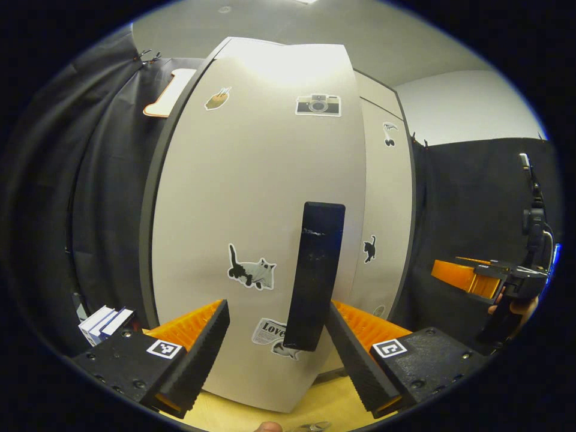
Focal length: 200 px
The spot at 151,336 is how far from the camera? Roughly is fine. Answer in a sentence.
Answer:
The spot at 151,336 lies at roughly 6 cm from the camera.
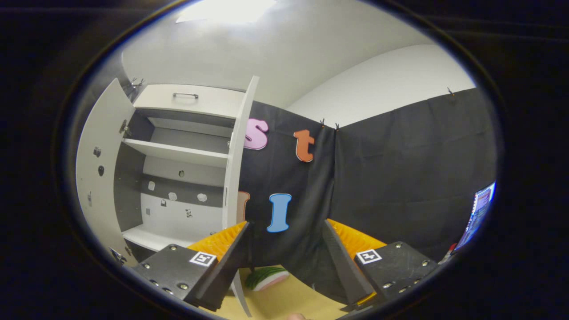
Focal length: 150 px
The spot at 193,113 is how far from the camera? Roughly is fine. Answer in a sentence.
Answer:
The spot at 193,113 lies at roughly 41 cm from the camera.
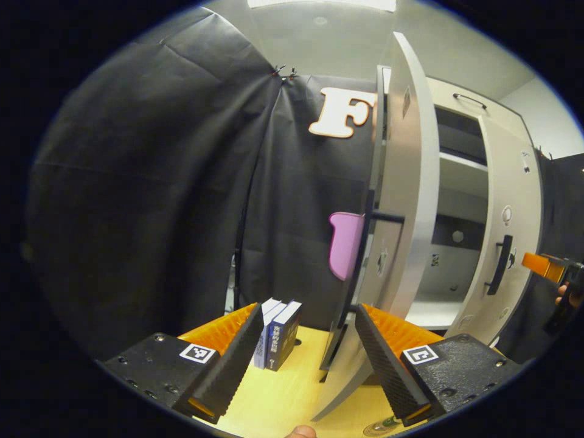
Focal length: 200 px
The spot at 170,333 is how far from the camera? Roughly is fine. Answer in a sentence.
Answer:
The spot at 170,333 lies at roughly 43 cm from the camera.
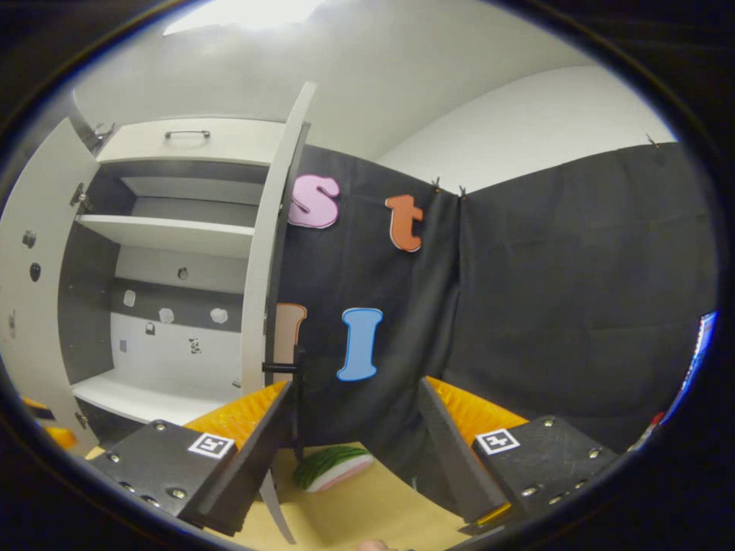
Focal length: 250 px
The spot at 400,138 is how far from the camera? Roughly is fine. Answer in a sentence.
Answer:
The spot at 400,138 lies at roughly 188 cm from the camera.
